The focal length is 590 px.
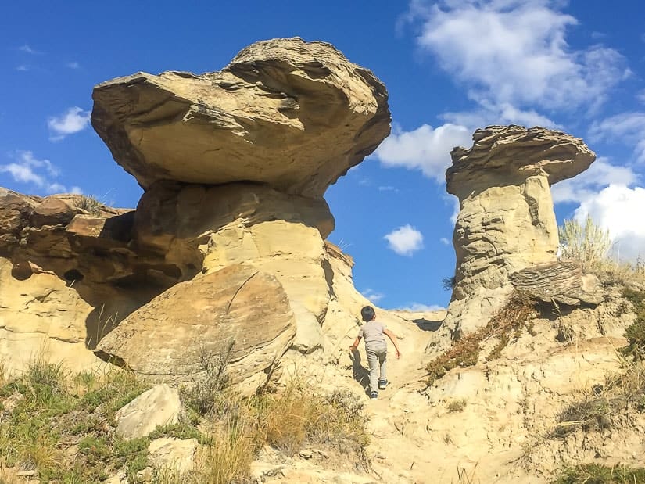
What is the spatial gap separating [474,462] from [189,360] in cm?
377

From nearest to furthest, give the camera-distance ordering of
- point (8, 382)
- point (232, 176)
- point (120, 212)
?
point (8, 382) < point (232, 176) < point (120, 212)

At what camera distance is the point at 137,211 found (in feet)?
34.7

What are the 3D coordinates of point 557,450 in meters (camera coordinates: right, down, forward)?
(2.50, 2.22, 6.23)

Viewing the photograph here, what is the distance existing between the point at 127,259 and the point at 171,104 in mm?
3535

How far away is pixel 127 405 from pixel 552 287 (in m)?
7.52

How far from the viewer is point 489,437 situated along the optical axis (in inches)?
311

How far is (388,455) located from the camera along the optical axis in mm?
7301

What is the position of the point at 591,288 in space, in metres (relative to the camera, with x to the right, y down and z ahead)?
(4.50, 0.78, 9.81)

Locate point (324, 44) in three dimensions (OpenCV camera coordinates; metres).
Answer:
(0.02, -3.08, 9.15)

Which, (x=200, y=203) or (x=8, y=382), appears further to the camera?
(x=200, y=203)

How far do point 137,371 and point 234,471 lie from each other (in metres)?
2.26

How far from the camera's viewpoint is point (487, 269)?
12070 millimetres

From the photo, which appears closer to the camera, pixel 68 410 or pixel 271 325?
pixel 68 410

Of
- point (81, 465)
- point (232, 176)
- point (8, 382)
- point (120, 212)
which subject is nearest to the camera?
point (81, 465)

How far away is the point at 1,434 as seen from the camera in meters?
5.38

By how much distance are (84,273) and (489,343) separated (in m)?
7.37

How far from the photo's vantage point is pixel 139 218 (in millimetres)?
10414

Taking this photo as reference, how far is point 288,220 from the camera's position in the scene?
10.1 meters

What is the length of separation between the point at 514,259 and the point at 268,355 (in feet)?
21.8

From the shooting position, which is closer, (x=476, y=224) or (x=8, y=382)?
(x=8, y=382)

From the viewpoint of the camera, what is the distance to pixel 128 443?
17.3ft

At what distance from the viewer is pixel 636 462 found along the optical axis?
5.43 m
